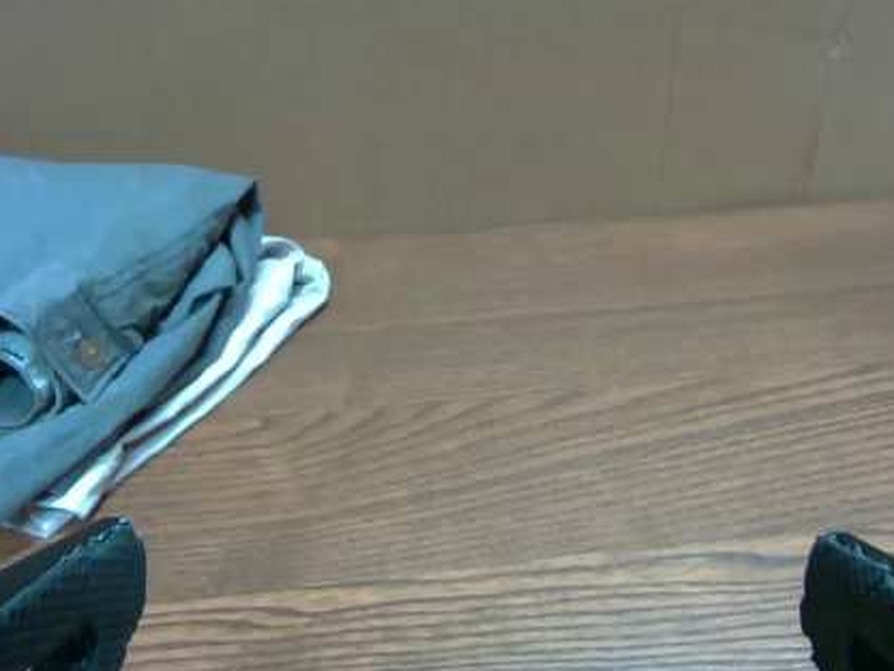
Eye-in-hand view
For alignment with the fabric at <20, 290>, is a left correction of the hand required?
1: No
2: Yes
Answer:
2
how far till the fingertips are even with the fabric at <20, 290>
1: 35.1 cm
2: 21.1 cm
3: 58.5 cm
4: 97.6 cm
Answer:
2
